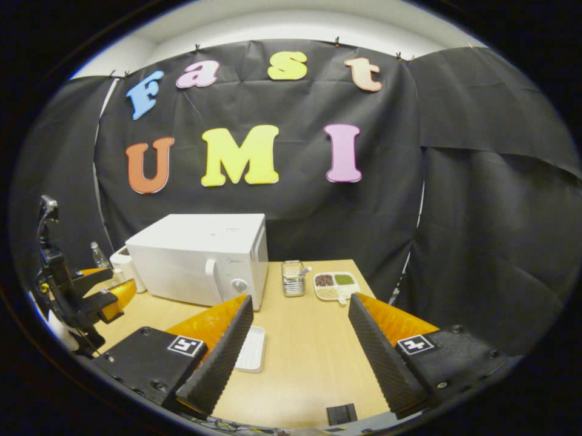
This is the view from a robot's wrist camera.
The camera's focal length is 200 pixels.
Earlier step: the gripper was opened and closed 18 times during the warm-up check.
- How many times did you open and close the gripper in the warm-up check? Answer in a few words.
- 18 times
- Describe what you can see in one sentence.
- A wooden table holds a white microwave, a divided dish and a few other items, with gripper fingers in the foreground and colourful letters on a black curtain behind.
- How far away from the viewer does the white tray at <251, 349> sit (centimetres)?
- 35.9 cm
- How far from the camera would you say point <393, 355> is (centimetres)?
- 5.8 cm
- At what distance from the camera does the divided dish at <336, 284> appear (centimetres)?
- 64.1 cm
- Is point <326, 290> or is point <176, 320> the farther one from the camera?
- point <326, 290>
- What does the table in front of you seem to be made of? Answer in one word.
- Wood
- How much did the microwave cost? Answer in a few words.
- Can't tell from the photo.
